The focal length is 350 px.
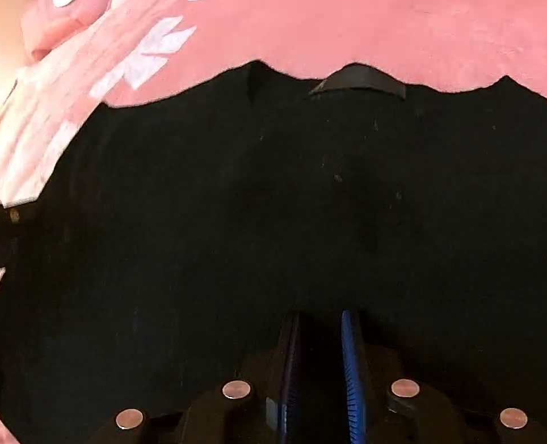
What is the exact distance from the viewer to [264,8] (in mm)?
254

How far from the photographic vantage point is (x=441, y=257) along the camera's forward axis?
0.11m

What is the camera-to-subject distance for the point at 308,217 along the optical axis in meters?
0.14

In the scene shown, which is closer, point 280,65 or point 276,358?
point 276,358

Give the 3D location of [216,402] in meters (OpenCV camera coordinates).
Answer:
(-0.014, 0.041, 0.073)

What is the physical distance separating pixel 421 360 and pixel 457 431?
0.05 meters

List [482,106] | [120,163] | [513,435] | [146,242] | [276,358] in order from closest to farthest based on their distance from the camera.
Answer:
1. [513,435]
2. [276,358]
3. [482,106]
4. [146,242]
5. [120,163]

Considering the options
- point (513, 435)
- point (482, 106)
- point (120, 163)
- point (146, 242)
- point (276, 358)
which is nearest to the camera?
point (513, 435)

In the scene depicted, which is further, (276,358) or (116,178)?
(116,178)

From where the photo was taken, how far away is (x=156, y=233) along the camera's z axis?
16.3 cm

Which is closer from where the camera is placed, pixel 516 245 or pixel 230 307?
pixel 516 245

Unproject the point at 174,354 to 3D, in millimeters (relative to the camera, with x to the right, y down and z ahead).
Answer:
(-42, 53, 133)

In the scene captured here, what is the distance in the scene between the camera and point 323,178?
14.1 centimetres

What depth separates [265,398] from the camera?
0.08 meters

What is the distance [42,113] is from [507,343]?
462mm

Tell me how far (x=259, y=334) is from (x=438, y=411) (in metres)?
0.07

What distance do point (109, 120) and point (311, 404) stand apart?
0.743 feet

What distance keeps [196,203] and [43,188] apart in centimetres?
15.8

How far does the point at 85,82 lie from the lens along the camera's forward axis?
1.032 feet

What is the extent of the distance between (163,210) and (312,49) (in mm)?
134

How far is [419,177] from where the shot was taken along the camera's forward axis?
5.01 inches

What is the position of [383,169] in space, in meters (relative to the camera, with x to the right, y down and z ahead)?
(0.043, -0.021, 0.133)

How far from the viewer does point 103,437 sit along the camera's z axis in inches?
2.35
